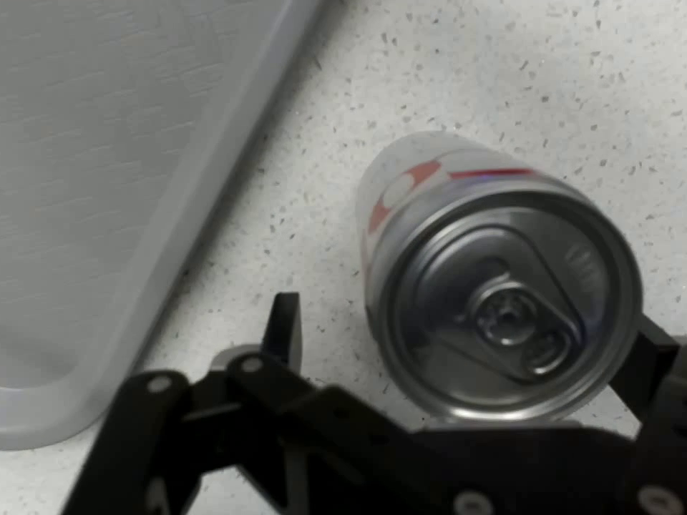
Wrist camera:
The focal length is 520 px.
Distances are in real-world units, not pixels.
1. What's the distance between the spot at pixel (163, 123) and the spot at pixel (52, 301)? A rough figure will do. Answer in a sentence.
Measured in 3D, the distance from the spot at pixel (163, 123) to the spot at pixel (52, 301) is 9 centimeters.
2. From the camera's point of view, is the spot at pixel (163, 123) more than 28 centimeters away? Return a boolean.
false
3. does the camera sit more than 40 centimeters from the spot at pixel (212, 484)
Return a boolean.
false
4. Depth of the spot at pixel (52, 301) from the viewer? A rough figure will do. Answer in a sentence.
The spot at pixel (52, 301) lies at roughly 21 centimeters from the camera.
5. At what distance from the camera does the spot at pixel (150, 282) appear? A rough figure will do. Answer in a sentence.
From the viewpoint of this photo, the spot at pixel (150, 282) is 19 centimeters away.
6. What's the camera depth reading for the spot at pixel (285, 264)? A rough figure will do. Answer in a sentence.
Relative to the camera, the spot at pixel (285, 264) sits at a depth of 21 centimeters.
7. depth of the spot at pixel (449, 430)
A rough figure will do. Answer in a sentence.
The distance between the lens and the spot at pixel (449, 430) is 9 centimeters.
